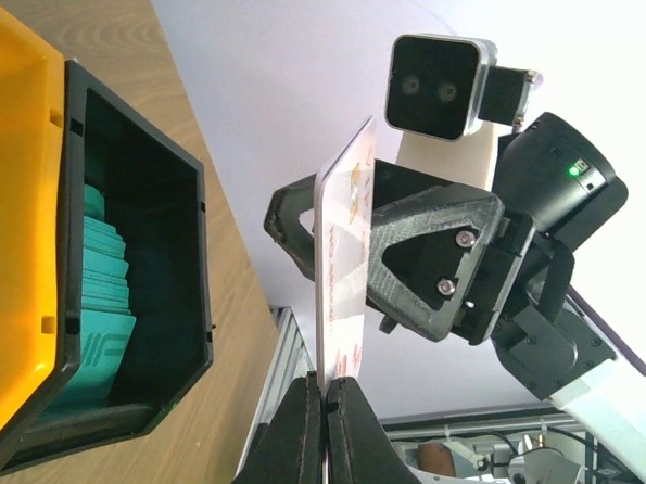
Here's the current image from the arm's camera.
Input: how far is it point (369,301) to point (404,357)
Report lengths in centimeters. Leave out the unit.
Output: 57.3
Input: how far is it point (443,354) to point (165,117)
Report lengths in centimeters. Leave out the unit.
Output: 52.9
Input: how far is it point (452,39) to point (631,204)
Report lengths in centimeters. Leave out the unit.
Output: 47.1
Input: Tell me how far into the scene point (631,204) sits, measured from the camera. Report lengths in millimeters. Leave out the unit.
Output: 521
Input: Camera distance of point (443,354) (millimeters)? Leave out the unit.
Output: 679
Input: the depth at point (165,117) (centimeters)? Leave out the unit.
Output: 42.1
